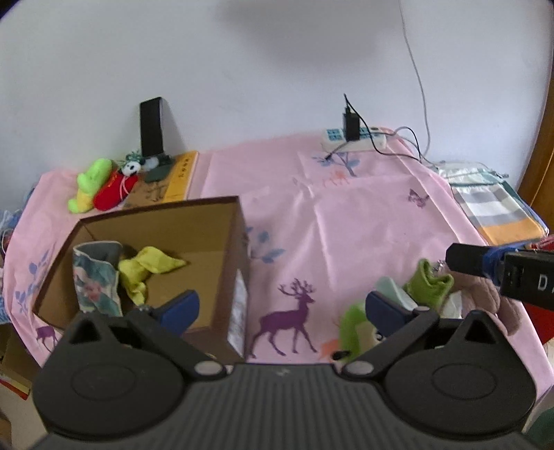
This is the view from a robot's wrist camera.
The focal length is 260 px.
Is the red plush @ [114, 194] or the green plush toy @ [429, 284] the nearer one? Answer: The green plush toy is in front.
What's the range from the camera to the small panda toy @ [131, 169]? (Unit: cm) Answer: Close to 58.7 cm.
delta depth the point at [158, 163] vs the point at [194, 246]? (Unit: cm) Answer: 24.4 cm behind.
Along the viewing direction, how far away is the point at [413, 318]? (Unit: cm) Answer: It's 9.1 cm away.
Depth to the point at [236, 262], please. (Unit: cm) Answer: Around 30.7 cm.
